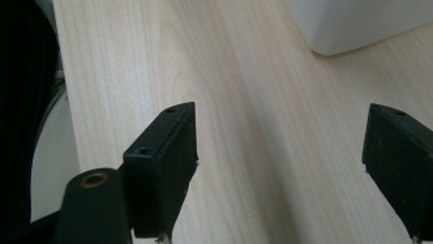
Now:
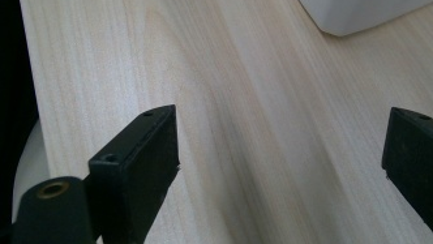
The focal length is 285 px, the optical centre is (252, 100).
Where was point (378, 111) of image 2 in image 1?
[353, 122]
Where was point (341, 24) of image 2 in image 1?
[326, 46]
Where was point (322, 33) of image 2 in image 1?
[312, 51]
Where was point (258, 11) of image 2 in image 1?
[258, 27]
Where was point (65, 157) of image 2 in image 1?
[91, 144]
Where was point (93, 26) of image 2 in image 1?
[115, 33]
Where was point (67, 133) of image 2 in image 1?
[92, 125]
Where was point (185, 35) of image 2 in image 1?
[194, 46]
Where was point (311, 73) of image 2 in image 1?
[299, 86]
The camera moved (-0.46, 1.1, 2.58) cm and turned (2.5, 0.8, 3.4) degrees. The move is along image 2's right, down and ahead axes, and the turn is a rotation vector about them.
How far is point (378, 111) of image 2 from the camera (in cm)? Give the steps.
Match in image 1: (353, 122)
Lens distortion: small
Corrected for the turn = (353, 122) rotated by (-2.5, -0.8, -3.4) degrees = (350, 128)
Shift in x = 350 - 378 = -28 px
Pixels from centre = 350 - 252 = 98 px
Depth = (focal length * move right - pixels from centre * move ahead) / shift = (285 * (-0.46) - 98 * 2.58) / (-28) = (-131.1 - 252.84) / (-28) = -383.94 / (-28) = 13.7 cm
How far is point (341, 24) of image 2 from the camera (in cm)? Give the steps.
Match in image 1: (326, 46)
Lens distortion: small
Corrected for the turn = (326, 46) rotated by (-2.5, -0.8, -3.4) degrees = (318, 55)
Shift in y = 55 - 24 = 31 px
Pixels from centre = 55 - 100 = -45 px
Depth = (focal length * move down - pixels from centre * move ahead) / shift = (285 * 1.1 - (-45) * 2.58) / 31 = (313.5 - (-116.1)) / 31 = 429.6 / 31 = 13.9 cm
